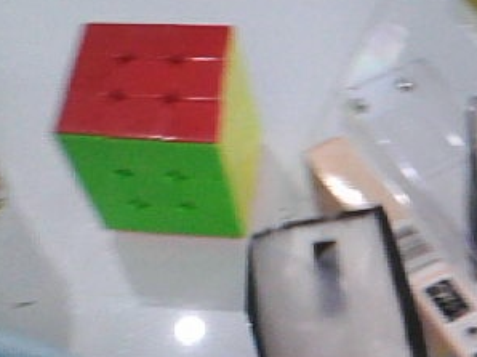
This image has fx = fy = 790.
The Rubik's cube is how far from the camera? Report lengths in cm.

The camera is 41.3 cm from the Rubik's cube.

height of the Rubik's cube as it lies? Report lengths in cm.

It's 9.3 cm tall.

